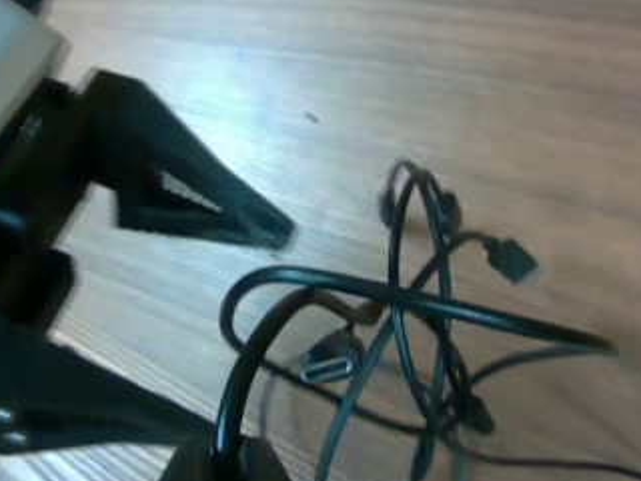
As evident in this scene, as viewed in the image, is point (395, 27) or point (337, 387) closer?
point (337, 387)

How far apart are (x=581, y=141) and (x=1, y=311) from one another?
0.299 meters

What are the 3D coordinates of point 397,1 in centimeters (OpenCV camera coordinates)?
(4.7, -15.1, 41.6)

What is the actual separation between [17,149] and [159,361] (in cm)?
26.3

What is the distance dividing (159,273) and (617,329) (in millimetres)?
274

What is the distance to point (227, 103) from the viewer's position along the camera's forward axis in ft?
1.466

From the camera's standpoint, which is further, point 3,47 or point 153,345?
point 153,345

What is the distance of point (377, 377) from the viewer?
374 mm

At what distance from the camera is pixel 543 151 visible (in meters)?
0.368

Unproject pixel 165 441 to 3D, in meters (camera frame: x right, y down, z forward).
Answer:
(-0.045, 0.058, 0.184)

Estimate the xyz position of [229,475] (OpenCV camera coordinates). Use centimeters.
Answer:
(-1.3, 3.2, 8.8)

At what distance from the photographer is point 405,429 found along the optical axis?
364 millimetres

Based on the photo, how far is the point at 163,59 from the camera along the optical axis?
47.5 cm

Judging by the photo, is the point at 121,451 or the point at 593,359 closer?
the point at 593,359

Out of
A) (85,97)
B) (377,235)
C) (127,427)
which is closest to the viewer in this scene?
(127,427)

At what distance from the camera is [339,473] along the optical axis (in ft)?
1.216

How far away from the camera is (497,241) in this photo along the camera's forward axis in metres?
0.366

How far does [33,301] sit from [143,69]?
0.312m

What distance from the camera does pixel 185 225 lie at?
24.2cm

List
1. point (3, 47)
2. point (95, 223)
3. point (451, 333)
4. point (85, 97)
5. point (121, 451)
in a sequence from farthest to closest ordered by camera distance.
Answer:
1. point (95, 223)
2. point (121, 451)
3. point (451, 333)
4. point (85, 97)
5. point (3, 47)

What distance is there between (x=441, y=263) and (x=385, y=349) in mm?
57

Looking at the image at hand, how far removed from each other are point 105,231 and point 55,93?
276mm

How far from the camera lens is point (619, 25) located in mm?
367
